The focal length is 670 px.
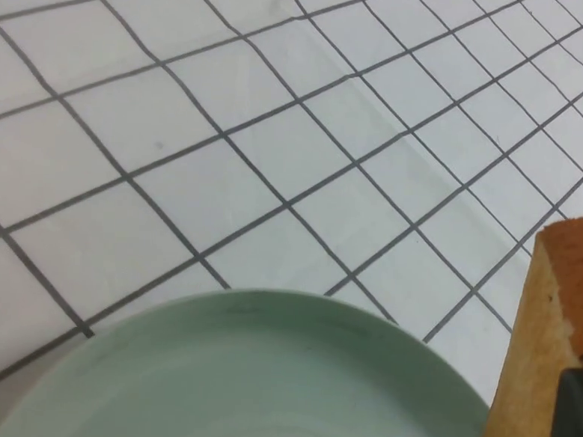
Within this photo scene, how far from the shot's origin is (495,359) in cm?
28.8

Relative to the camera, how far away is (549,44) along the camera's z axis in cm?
47.3

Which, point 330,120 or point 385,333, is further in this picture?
point 330,120

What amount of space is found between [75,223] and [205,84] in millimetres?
97

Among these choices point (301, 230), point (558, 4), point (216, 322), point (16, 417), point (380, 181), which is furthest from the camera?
point (558, 4)

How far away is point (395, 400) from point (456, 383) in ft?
0.08

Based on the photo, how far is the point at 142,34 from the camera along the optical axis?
31.2 cm

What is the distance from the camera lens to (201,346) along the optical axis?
0.712 feet

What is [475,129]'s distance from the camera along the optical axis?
1.238 ft

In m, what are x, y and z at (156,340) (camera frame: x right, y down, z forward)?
(-0.041, 0.037, 0.210)

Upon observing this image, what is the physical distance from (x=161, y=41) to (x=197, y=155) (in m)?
0.06

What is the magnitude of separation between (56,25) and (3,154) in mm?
72

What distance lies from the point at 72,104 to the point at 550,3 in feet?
1.27

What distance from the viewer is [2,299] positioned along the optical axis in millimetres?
221

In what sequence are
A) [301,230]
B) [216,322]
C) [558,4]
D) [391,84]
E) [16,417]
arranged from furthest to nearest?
[558,4] > [391,84] > [301,230] > [216,322] > [16,417]

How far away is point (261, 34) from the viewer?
13.65 inches

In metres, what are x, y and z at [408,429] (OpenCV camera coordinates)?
(0.042, 0.076, 0.239)

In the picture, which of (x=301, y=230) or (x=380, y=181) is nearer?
(x=301, y=230)

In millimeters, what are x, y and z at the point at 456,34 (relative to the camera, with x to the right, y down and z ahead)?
(105, -117, 427)

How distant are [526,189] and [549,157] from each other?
0.136 feet

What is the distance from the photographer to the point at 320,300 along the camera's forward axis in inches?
9.39

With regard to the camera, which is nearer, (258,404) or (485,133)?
(258,404)

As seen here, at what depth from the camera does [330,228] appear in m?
0.30
